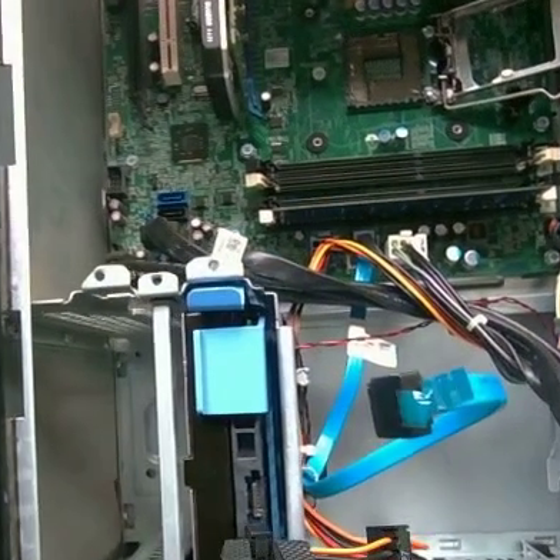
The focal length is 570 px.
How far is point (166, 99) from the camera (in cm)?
32.0
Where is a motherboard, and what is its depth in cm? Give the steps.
Position in the image: (285, 122)
Opposite edges: (107, 139), (553, 139)
Size in the image = 553 - 107 = 446 px
Actual size ≈ 24.3 cm
Depth = focal length * actual size / size in the image = 570 * 24.3 / 446 = 31.1 cm
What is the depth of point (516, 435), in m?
0.312
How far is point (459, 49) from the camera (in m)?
0.298
